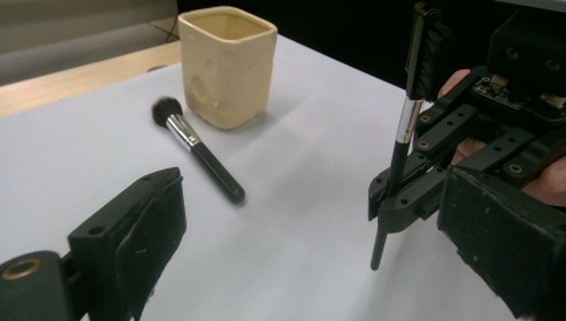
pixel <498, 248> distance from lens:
71 millimetres
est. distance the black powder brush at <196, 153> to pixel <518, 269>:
268 millimetres
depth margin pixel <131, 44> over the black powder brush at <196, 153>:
1315 millimetres
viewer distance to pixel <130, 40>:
1582 millimetres
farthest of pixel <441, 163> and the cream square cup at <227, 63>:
the cream square cup at <227, 63>
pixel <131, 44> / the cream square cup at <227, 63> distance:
1645 millimetres
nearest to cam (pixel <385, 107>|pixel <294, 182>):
pixel <294, 182>
